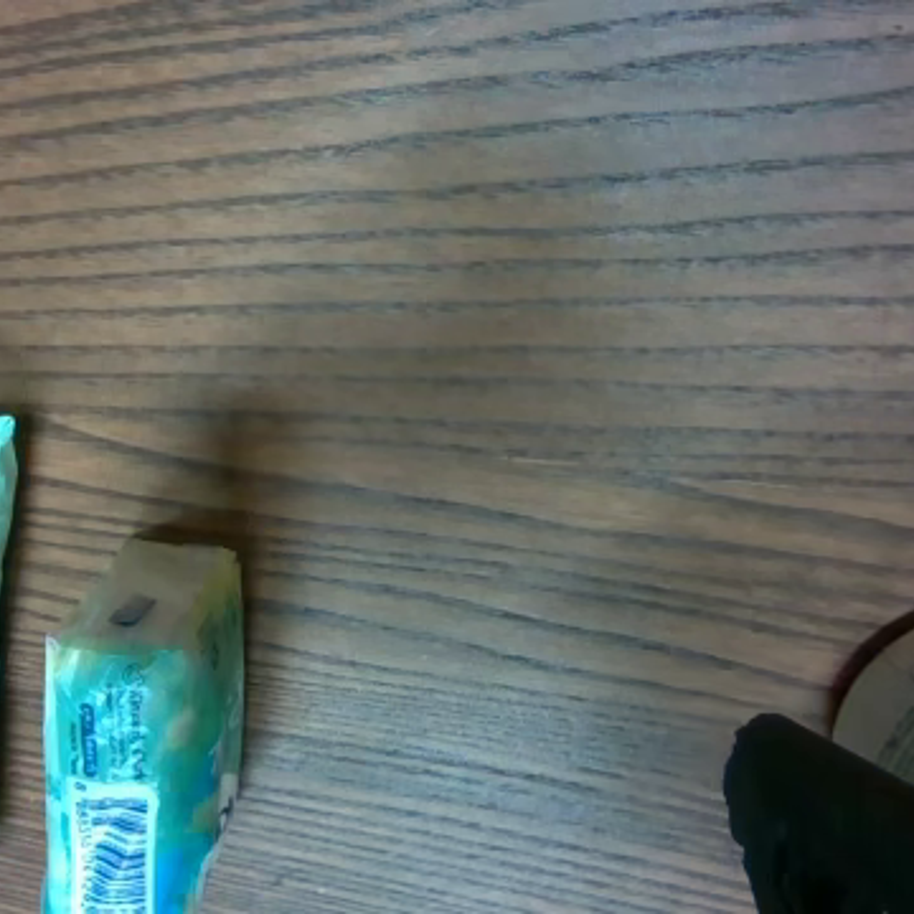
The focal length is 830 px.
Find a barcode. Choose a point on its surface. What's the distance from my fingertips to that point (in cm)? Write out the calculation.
Where the fingertips would meet: pixel (336, 755), depth ≈ 9.5 cm
Barcode: pixel (110, 803), depth ≈ 14.7 cm
Forward = object depth - fingertip depth = 14.7 - 9.5 = 5.2 cm
Right of the fingertips ≈ -4.1 cm
Down from the fingertips ≈ 2.8 cm
Total distance = sqrt(forward^2 + right^2 + down^2) = sqrt(5.2^2 + (-4.1)^2 + 2.8^2) = 7.2 cm
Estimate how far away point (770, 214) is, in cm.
15.0
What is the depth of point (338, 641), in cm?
18.9
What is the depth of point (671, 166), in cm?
15.1
